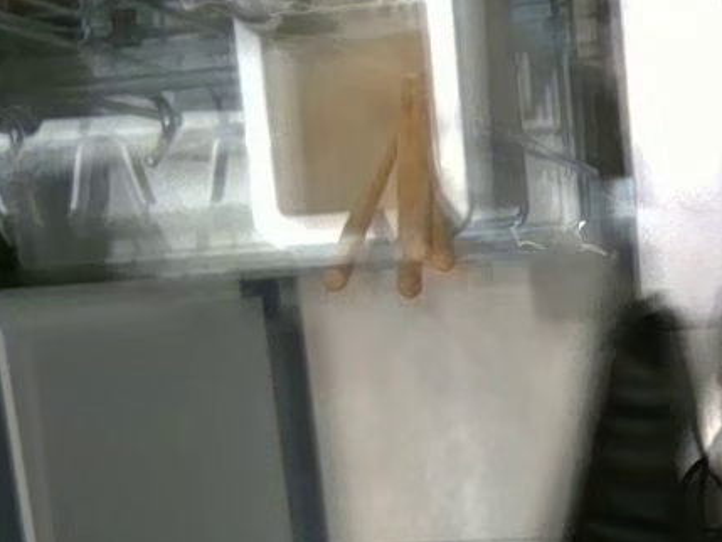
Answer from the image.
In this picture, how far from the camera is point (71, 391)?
68.3 cm, roughly.
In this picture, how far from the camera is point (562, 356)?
91.6 cm, roughly.
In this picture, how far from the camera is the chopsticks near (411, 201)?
39.7 cm, roughly.
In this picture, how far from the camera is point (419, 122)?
40.2 cm, roughly.
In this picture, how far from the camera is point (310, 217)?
42.0 cm, roughly.
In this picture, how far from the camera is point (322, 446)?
99.0 cm, roughly.
